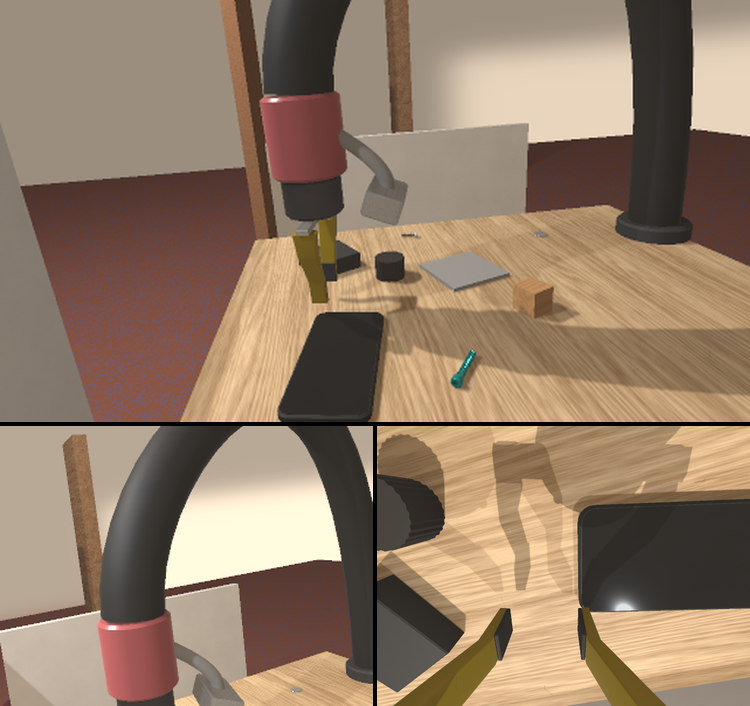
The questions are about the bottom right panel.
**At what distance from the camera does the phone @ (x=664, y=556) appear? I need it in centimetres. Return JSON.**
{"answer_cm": 11}

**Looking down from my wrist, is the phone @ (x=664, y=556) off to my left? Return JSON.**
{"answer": false}

